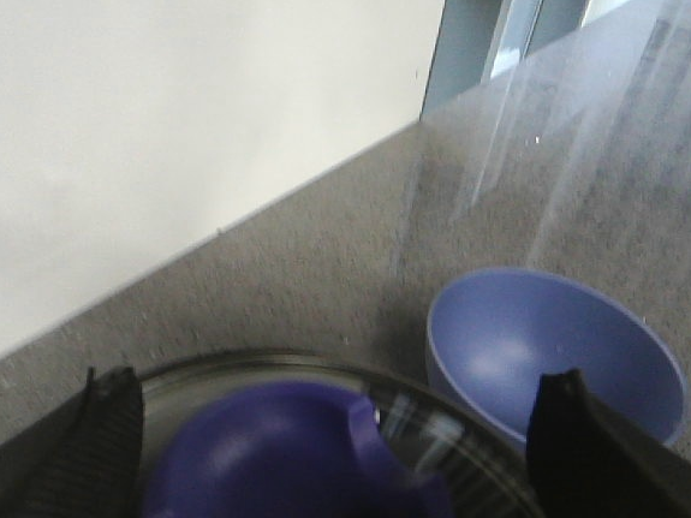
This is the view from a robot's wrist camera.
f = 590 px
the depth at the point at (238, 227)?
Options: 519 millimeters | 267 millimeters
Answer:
519 millimeters
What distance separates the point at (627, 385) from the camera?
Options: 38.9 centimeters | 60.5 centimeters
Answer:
38.9 centimeters
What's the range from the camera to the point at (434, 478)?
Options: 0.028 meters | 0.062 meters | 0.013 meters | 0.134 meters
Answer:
0.134 meters
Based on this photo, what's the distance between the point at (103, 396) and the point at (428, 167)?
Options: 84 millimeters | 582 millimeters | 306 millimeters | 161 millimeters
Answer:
582 millimeters
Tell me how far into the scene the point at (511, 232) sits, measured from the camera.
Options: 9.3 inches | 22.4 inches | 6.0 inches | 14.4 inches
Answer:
22.4 inches
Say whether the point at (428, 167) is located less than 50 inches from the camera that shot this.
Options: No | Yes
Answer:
Yes
